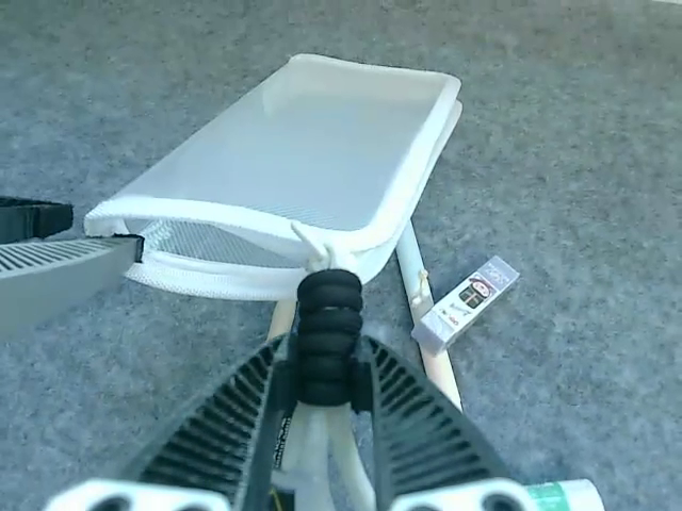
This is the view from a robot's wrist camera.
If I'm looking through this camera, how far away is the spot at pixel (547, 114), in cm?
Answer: 31.2 centimeters
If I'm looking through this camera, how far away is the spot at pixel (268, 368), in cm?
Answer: 11.2 centimeters
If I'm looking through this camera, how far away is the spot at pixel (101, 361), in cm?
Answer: 24.7 centimeters
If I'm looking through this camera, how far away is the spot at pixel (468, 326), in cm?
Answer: 22.2 centimeters
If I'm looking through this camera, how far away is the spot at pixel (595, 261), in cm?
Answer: 24.9 centimeters
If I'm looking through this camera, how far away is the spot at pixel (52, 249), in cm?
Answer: 17.0 centimeters
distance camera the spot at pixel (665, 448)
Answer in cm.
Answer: 19.7 centimeters
